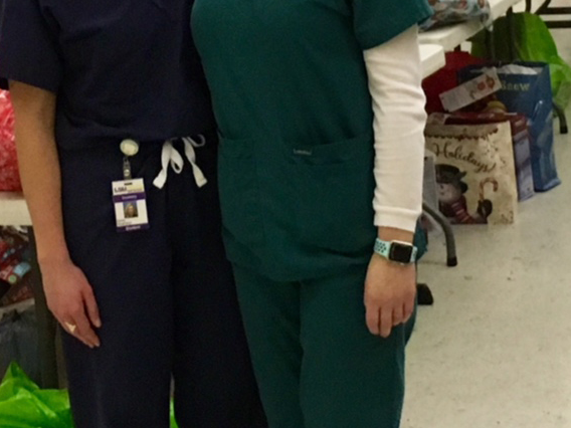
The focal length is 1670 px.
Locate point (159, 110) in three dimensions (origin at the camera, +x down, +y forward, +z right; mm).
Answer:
(-141, 2250, -170)

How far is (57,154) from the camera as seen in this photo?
2.32 meters

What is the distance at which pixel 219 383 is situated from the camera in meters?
2.37

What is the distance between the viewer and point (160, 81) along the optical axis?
2246 mm

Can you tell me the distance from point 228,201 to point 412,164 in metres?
0.26

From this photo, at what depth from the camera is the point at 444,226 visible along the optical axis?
4642mm

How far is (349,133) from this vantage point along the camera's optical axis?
83.2 inches

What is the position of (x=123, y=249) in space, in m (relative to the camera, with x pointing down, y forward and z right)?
(0.05, 2.27, -0.22)

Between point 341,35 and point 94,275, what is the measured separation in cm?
50

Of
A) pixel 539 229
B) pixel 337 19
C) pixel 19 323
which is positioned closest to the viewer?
pixel 337 19

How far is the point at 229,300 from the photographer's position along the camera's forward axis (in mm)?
2324

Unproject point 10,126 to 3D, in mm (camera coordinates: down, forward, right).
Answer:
(-155, 2934, -483)

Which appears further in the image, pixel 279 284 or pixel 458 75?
pixel 458 75

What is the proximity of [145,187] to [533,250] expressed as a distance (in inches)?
103

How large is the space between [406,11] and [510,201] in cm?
300

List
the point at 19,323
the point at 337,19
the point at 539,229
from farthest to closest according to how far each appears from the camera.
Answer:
the point at 539,229, the point at 19,323, the point at 337,19

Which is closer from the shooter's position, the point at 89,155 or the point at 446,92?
the point at 89,155

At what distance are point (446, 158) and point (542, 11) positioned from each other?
2.63m

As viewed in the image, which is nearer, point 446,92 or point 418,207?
point 418,207

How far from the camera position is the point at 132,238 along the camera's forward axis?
89.4 inches

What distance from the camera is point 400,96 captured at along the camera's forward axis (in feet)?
6.86

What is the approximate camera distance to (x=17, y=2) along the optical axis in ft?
7.36

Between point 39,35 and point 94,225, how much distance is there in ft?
0.88
